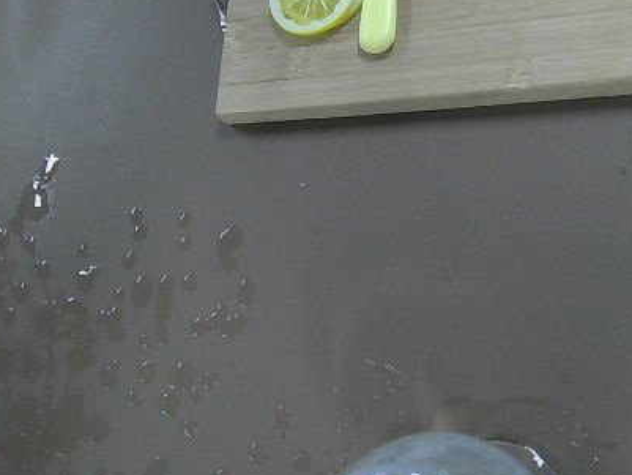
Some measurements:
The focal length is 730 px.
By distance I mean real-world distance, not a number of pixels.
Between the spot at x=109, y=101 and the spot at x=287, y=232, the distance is 0.175 m.
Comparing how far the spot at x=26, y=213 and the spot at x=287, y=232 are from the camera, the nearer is the spot at x=287, y=232.
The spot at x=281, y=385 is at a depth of 0.416 m.
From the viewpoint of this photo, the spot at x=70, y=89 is 0.529 m away.
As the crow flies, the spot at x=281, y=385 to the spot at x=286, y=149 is 0.144 m.
